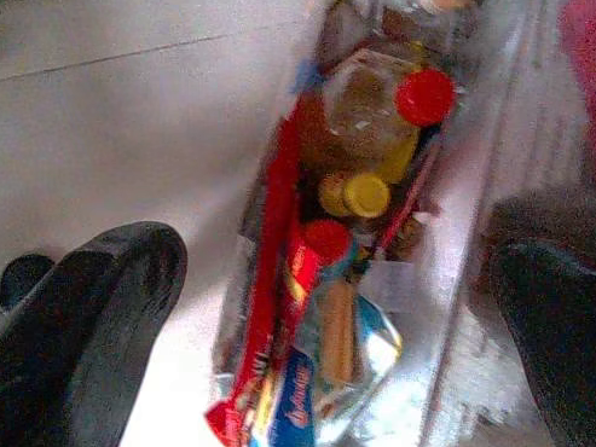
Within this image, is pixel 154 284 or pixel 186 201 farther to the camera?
pixel 186 201

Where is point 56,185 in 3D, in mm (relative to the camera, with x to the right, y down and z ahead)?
(-301, -48, 605)

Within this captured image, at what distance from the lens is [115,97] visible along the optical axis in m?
0.614

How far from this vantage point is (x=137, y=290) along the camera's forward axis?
0.078 m

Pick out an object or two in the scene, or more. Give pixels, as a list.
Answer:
- door rack [447,218]

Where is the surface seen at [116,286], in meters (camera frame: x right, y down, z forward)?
(-0.026, 0.009, 0.070)

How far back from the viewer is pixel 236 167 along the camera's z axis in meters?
0.666

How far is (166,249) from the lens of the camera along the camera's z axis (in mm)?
91

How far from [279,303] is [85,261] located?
10.40 inches

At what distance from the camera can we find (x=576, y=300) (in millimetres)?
76

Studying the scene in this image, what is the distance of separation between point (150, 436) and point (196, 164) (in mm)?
360

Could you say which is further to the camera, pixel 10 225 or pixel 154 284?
pixel 10 225

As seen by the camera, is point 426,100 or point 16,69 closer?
point 426,100

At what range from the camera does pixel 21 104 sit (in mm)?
580

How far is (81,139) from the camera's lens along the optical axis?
0.608m

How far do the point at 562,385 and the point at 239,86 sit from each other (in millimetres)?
629

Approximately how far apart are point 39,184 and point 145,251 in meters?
0.597

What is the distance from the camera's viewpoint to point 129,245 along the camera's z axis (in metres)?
0.079
